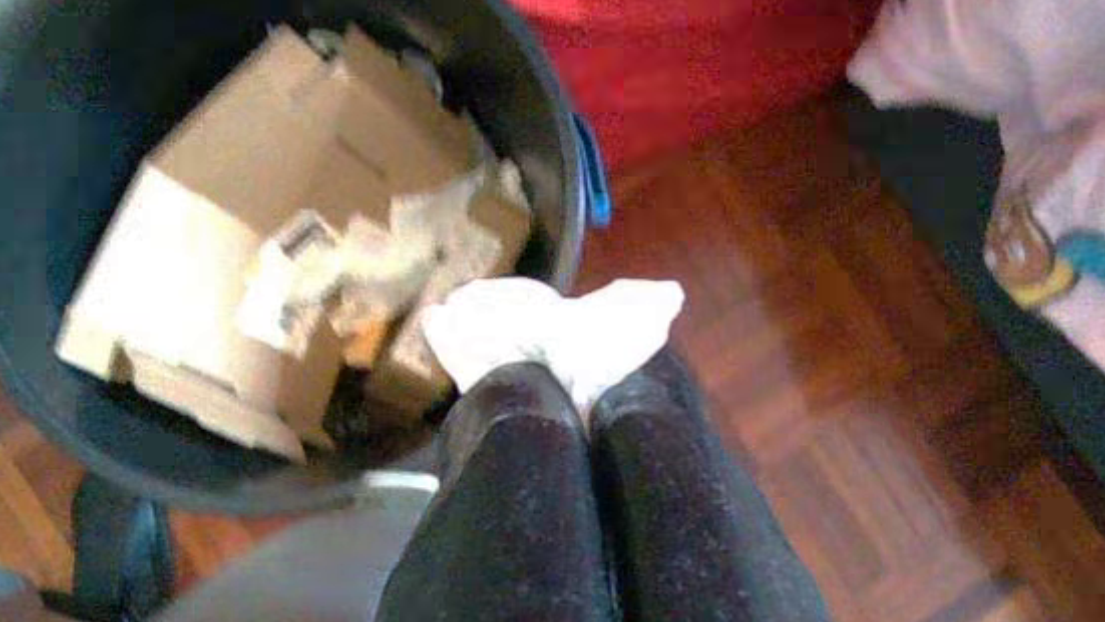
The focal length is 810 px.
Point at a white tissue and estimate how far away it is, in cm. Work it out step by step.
Pixel: (592, 338)
Opposite edges: (429, 344), (656, 350)
Span in the image = √((656 − 429)² + (350 − 344)²) = 227 px
Physical span ≈ 2.6 cm
Distance from the camera = focal length × physical span ÷ span in the image = 810 × 2.6 ÷ 227 = 9.3 cm
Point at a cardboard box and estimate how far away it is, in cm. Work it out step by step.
Pixel: (299, 131)
Opposite edges: (181, 410), (368, 41)
Span in the image = √((368 − 181)² + (410 − 41)²) = 414 px
Physical span ≈ 23.3 cm
Distance from the camera = focal length × physical span ÷ span in the image = 810 × 23.3 ÷ 414 = 45.6 cm
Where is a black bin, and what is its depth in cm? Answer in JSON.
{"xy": [125, 41], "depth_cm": 42.4}
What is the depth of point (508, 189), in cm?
48.4
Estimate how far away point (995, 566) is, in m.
0.663
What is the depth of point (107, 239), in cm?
44.2
